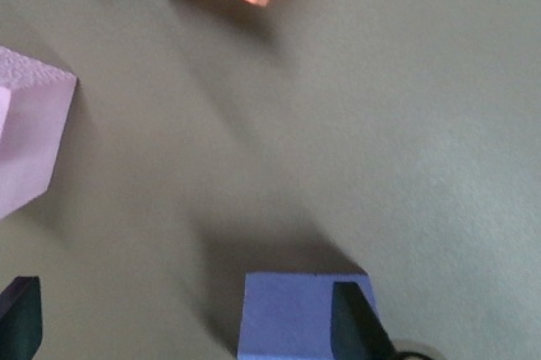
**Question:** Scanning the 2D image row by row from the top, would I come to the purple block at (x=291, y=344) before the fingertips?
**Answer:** No.

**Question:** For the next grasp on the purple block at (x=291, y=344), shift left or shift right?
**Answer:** Right, that's it.

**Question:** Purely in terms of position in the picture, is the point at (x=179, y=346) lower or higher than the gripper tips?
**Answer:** In the picture, the point at (x=179, y=346) appears lower than the gripper tips.

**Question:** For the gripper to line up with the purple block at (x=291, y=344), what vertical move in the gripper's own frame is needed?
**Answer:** About 30 millimetres down.

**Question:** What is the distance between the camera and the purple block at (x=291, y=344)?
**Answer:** Approximately 196 millimetres.

